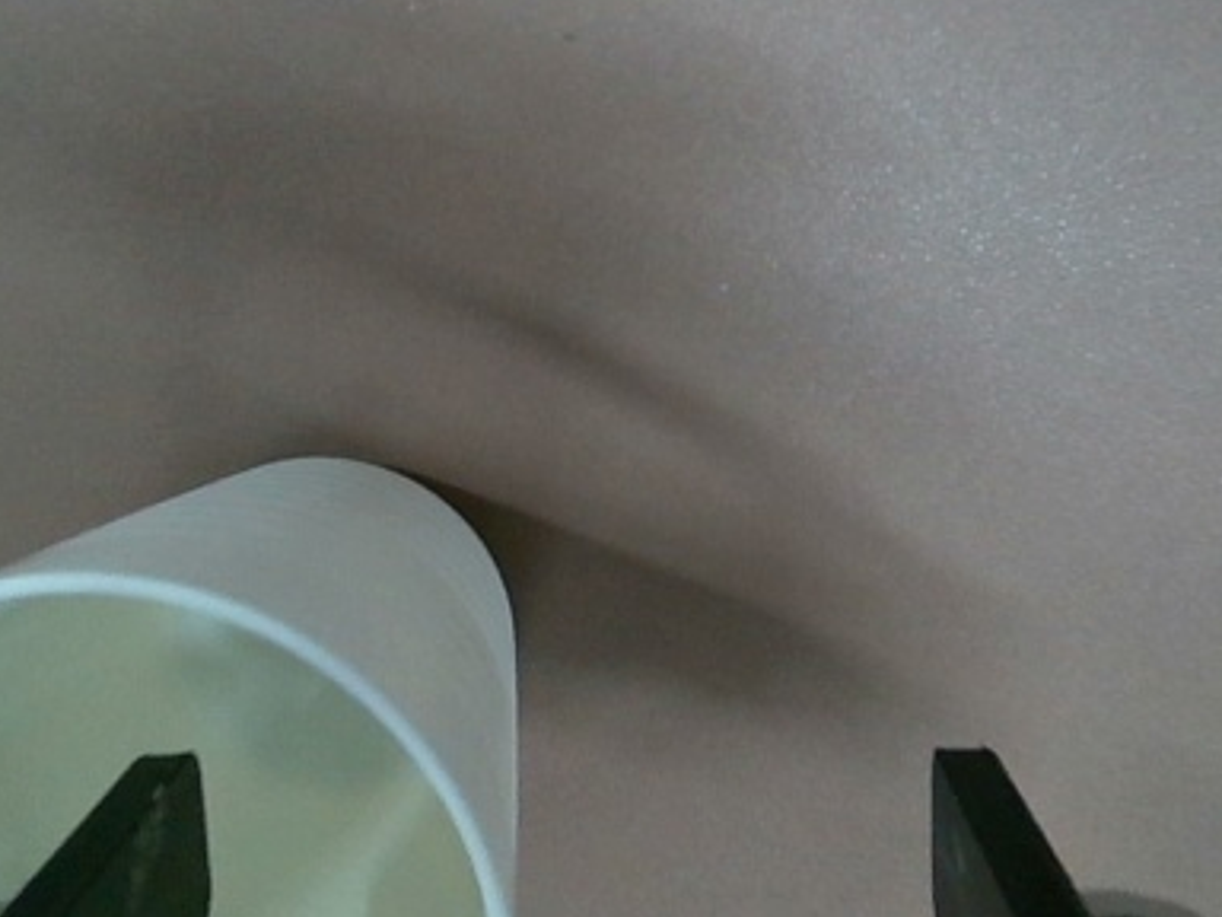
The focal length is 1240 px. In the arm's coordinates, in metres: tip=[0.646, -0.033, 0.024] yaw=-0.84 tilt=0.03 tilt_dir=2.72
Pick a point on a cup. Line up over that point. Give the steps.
Cup: at (297, 622)
Going straight down, the gripper lands at: (565, 765)
Gap right in the picture ≈ -0.019 m
Gap up in the picture ≈ 0.039 m
Picture right, in the arm's axes = (cos(yaw), sin(yaw)) = (cos(-0.84), sin(-0.84)) = (0.667, -0.745)
Picture up, in the arm's axes = (-sin(yaw), cos(yaw)) = (0.745, 0.667)
Move = gap right * picture right + gap up * picture up = -0.019 * (0.667, -0.745) + 0.039 * (0.745, 0.667) = (0.016, 0.040) m
Goal = tip + move = (0.646, -0.033) + (0.016, 0.040) = (0.662, 0.007) m
Distance to move = sqrt(0.016^2 + 0.040^2) = 0.043 m
Lined up already (within 0.02 m)? 0.043 >= 0.02, so no
